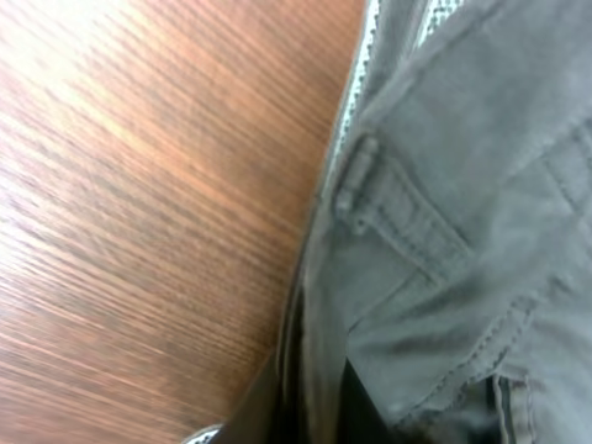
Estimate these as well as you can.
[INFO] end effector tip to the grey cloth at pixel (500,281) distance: 84 mm
